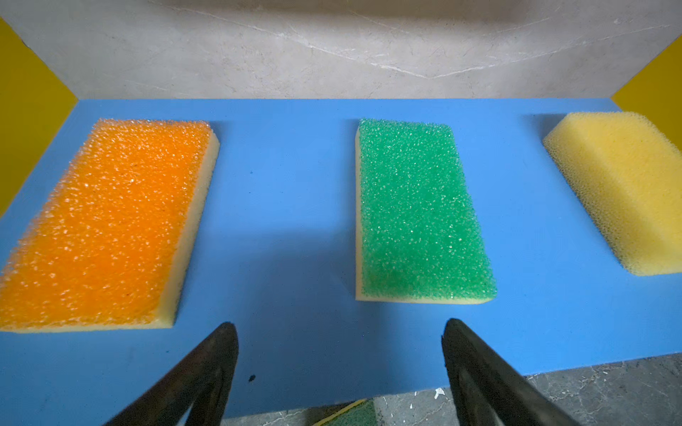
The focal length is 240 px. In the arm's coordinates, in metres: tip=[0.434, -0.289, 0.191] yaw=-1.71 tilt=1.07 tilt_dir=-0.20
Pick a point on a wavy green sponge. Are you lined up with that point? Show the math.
Wavy green sponge: pixel (422, 261)
Where the gripper would land if it went straight down: (334, 346)
Offset right in the image ≈ 0.044 m
Offset up in the image ≈ 0.034 m
Image right, in the arm's axes = (cos(yaw), sin(yaw)) = (cos(-1.71), sin(-1.71)) = (-0.139, -0.990)
Image up, in the arm's axes = (-sin(yaw), cos(yaw)) = (0.990, -0.139)
Move = offset right · image right + offset up · image up = 0.044 · (-0.139, -0.990) + 0.034 · (0.990, -0.139) = (0.028, -0.048) m
Goal = tip + move = (0.434, -0.289) + (0.028, -0.048) = (0.462, -0.337) m
Length of the move = √(0.028² + (-0.048)²) = 0.056 m
Lined up (within 0.02 m)? 0.056 ≥ 0.02, so no
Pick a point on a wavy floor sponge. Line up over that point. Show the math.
Wavy floor sponge: pixel (93, 272)
Where the gripper would land if it went straight down: (334, 346)
Offset right in the image ≈ -0.115 m
Offset up in the image ≈ 0.026 m
Image right, in the arm's axes = (cos(yaw), sin(yaw)) = (cos(-1.71), sin(-1.71)) = (-0.139, -0.990)
Image up, in the arm's axes = (-sin(yaw), cos(yaw)) = (0.990, -0.139)
Move = offset right · image right + offset up · image up = -0.115 · (-0.139, -0.990) + 0.026 · (0.990, -0.139) = (0.042, 0.110) m
Goal = tip + move = (0.434, -0.289) + (0.042, 0.110) = (0.476, -0.179) m
Length of the move = √(0.042² + 0.110²) = 0.118 m
Lined up before moving (within 0.02 m)? 0.118 ≥ 0.02, so no
